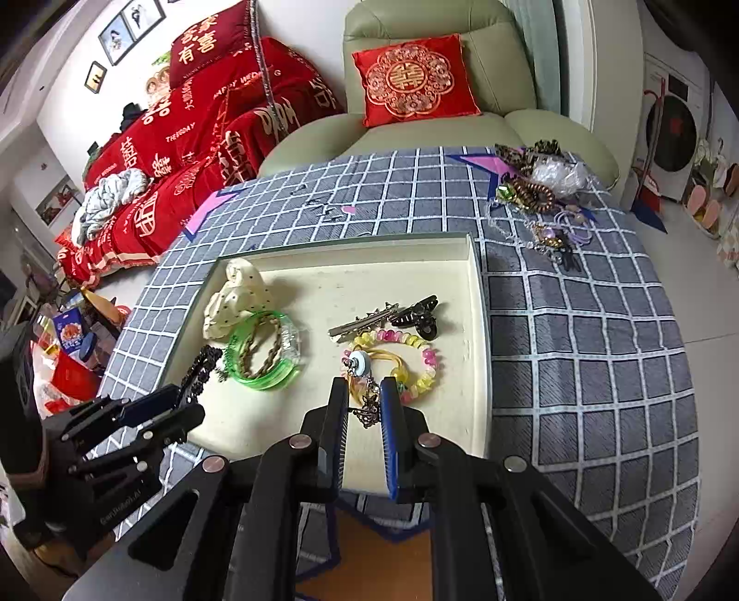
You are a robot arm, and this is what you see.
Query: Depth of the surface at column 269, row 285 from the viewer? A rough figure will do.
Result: Roughly 31 cm.
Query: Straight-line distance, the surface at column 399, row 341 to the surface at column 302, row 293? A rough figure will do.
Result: Just about 12 cm.
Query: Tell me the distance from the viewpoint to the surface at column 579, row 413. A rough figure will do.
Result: Around 16 cm.
